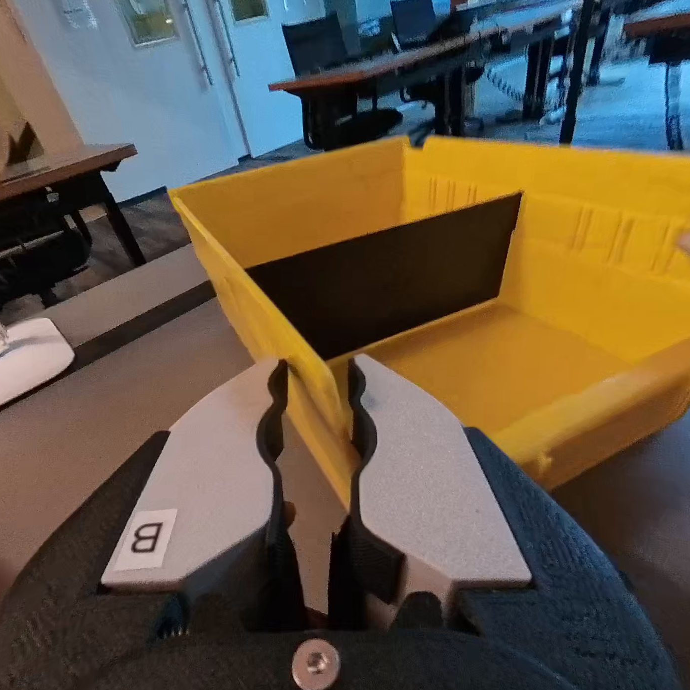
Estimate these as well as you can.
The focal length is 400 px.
The black divider @ (385, 274) further away than pixel (600, 112)? Answer: no
Pixel (136, 684) further away than the yellow bin @ (514, 377)? Answer: no
Pixel (20, 91) further away than pixel (317, 265)? Answer: yes
